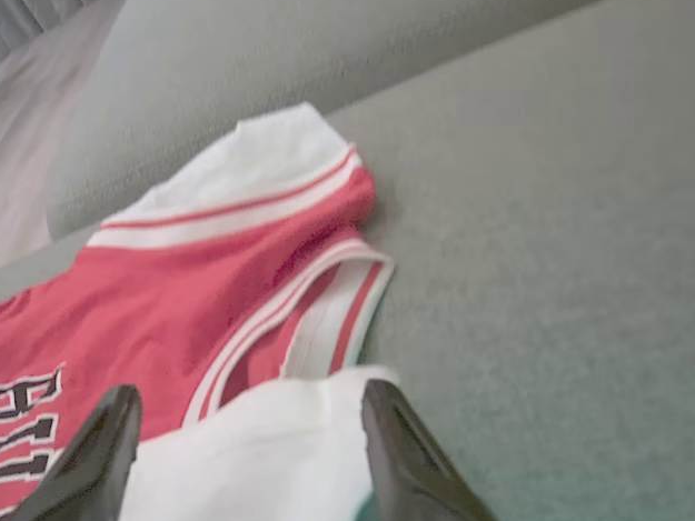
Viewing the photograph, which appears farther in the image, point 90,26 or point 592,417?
point 90,26

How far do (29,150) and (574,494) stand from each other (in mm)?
2093

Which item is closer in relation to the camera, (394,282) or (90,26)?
(394,282)

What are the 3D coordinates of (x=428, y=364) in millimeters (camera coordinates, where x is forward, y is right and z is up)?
(170, 24, -32)

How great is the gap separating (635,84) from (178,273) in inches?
7.70

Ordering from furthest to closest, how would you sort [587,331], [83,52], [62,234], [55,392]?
1. [83,52]
2. [62,234]
3. [55,392]
4. [587,331]

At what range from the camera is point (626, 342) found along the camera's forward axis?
15.9 centimetres

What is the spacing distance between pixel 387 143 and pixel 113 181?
1.056ft

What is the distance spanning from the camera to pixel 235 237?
0.234 meters

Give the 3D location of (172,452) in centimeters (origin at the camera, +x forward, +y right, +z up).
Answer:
(14.5, -4.9, -5.4)

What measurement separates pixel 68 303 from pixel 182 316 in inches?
3.06

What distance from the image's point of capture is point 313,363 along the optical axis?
17.3 centimetres

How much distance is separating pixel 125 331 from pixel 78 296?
0.042 m

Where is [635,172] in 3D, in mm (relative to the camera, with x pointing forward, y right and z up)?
(205, 93, 27)

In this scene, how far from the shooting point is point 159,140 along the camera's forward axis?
1.628ft

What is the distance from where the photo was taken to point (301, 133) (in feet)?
0.851

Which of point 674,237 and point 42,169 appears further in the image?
point 42,169

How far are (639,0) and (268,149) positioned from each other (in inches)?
7.56

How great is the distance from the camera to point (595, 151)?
220mm

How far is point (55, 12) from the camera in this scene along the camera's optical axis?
3306 mm

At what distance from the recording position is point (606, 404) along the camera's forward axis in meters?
0.147

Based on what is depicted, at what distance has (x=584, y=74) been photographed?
26.5cm

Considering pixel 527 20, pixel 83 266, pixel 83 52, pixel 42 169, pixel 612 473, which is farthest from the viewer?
pixel 83 52
